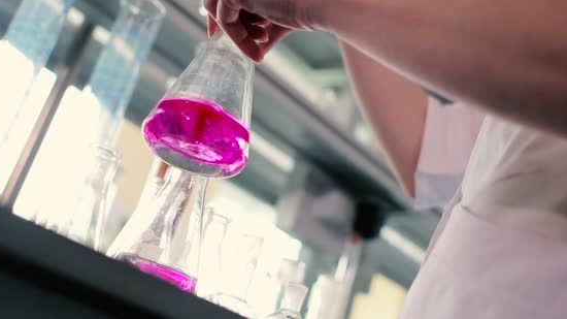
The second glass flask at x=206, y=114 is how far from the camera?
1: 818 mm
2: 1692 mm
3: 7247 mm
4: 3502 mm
1: 818 mm
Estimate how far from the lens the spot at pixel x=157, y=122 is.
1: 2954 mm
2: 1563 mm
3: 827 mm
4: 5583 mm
3: 827 mm
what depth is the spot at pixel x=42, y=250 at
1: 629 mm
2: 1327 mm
1: 629 mm
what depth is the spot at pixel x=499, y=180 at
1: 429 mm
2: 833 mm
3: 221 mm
2: 833 mm
